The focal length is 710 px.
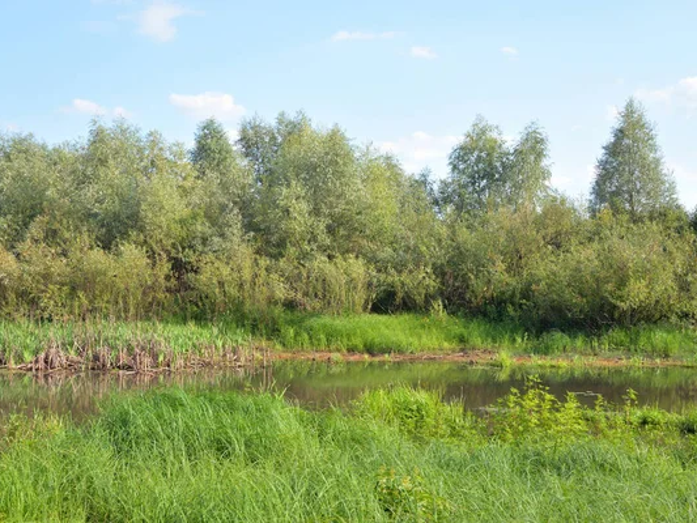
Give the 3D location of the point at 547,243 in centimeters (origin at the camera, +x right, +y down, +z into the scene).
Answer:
(796, -71, 2862)

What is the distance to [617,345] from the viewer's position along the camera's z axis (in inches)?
879

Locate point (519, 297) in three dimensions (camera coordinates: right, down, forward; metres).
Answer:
(6.26, 1.31, 26.08)

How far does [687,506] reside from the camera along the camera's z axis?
19.2 feet

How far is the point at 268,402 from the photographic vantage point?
1004 centimetres

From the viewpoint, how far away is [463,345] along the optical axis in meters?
23.9

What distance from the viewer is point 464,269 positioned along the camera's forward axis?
89.3ft

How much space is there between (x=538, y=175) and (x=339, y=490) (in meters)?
42.7

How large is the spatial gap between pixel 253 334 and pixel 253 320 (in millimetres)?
614

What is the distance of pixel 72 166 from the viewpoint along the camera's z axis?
118 ft

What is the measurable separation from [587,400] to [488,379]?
341 cm

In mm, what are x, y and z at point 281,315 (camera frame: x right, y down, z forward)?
(-2388, 1943, 25540)

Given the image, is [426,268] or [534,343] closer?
[534,343]

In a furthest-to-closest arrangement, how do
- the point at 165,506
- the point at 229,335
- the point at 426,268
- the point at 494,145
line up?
the point at 494,145 → the point at 426,268 → the point at 229,335 → the point at 165,506

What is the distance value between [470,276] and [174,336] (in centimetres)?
1141

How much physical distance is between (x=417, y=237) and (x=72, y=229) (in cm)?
1469

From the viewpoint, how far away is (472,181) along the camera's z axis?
161ft

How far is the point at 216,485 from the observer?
6.16m

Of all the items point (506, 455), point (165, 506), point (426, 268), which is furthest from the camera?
point (426, 268)

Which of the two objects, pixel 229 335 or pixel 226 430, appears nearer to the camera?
pixel 226 430

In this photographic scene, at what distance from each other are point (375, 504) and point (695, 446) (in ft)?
18.5

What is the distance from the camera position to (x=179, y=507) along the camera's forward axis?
5793mm

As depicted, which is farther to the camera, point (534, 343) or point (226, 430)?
point (534, 343)
